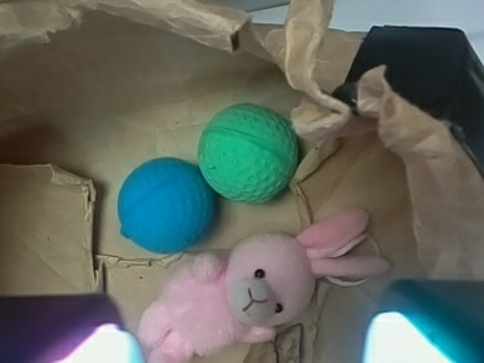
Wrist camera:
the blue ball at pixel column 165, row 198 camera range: 16.6 cm
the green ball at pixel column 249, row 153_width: 3.8 cm
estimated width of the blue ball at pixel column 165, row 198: 3.9 cm
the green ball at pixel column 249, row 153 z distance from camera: 15.7 cm
